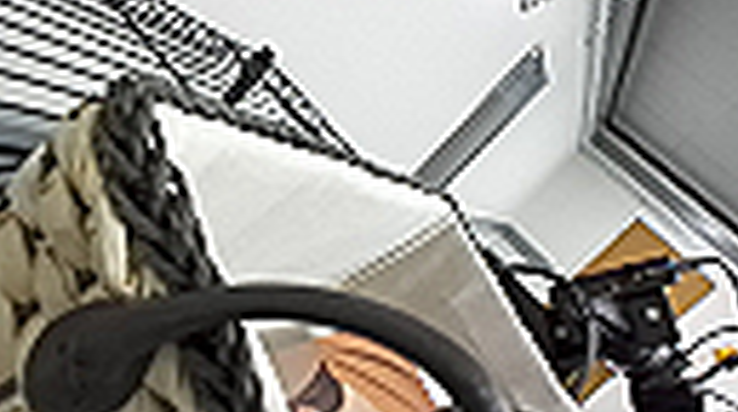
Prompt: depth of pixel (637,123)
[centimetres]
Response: It's 384.4 cm away.

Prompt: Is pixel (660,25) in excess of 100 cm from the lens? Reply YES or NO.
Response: YES

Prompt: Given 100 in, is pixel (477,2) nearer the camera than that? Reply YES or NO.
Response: YES

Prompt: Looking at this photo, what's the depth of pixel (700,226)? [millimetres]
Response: About 3867 mm from the camera.

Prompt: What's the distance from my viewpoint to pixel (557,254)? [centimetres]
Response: 423.2 cm.

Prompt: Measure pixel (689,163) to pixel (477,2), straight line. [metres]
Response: Estimated: 3.194 m.

